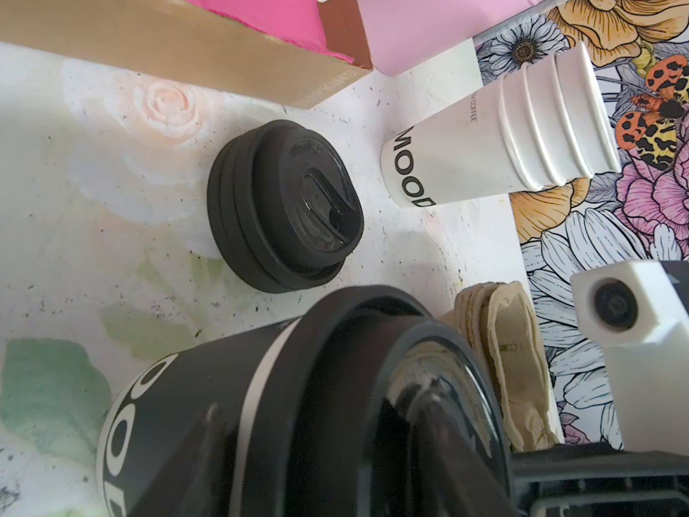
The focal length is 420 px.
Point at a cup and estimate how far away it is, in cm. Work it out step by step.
Location: (524, 134)
Opposite edges: (478, 90), (509, 191)
Span in pixels = √((509 - 478)² + (191 - 90)²) = 106 px
Actual span ≈ 7.4 cm
Depth = focal length · actual span / span in pixels = 420 · 7.4 / 106 = 29.3 cm
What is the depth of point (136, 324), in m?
0.17
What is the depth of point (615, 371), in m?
0.18
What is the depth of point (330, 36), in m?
0.28
